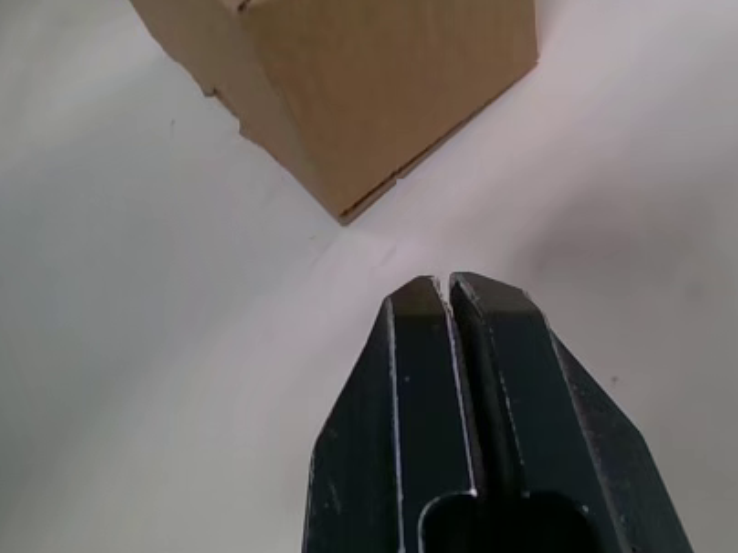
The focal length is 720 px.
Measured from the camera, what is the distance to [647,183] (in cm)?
14.3

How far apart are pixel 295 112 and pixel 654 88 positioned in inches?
3.12

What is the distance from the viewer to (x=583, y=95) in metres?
0.159

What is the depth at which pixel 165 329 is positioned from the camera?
0.165 metres

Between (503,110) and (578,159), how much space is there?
0.075 ft

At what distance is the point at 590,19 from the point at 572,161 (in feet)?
0.135

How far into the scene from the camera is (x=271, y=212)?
172 millimetres

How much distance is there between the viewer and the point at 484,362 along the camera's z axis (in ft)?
0.240

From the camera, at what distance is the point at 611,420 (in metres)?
0.068

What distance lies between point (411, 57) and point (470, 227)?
3.7 cm

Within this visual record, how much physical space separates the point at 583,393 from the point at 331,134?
86 millimetres

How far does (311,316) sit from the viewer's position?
0.507 feet

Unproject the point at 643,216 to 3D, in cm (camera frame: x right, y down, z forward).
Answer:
(5.4, -1.2, 13.9)

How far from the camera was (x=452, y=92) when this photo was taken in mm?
154

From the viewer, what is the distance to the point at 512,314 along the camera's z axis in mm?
77

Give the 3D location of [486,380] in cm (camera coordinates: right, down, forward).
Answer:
(1.2, 1.0, 7.2)

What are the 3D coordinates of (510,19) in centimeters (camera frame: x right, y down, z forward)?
(3.0, -5.4, 15.0)

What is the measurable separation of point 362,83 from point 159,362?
0.248 feet
